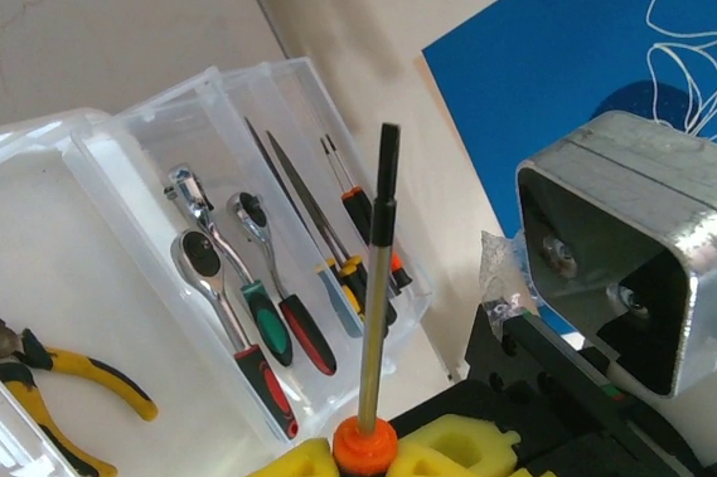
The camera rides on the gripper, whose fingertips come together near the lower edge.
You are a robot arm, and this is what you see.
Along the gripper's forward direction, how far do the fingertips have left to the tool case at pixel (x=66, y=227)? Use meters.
0.247 m
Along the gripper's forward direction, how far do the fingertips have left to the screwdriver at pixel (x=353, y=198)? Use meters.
0.331 m
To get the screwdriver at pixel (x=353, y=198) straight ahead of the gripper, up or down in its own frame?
down
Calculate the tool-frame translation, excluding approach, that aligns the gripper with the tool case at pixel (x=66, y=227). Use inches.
7.8 in to the left, then 1.4 in down
